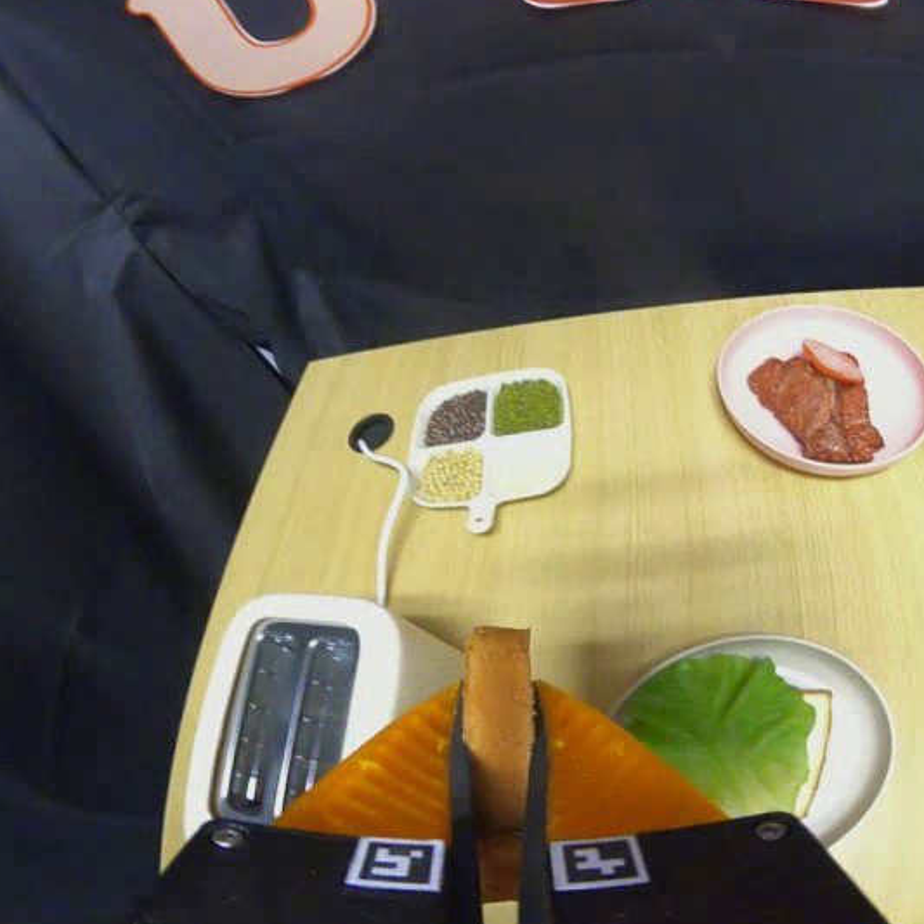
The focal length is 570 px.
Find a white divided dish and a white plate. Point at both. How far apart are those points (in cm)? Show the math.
White divided dish: pixel (494, 442), depth ≈ 53.6 cm
White plate: pixel (862, 741), depth ≈ 26.4 cm
Difference in the image plane ≈ 32.4 cm
Depth difference = 53.6 - 26.4 = 27.2 cm
Total distance = sqrt(difference in the image plane^2 + depth difference^2) = sqrt(32.4^2 + 27.2^2) = 42.3 cm
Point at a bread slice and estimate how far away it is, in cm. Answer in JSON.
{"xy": [501, 722], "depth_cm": 10.9}
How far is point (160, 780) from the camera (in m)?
0.672
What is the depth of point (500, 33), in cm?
42.6
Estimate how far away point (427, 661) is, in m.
0.287
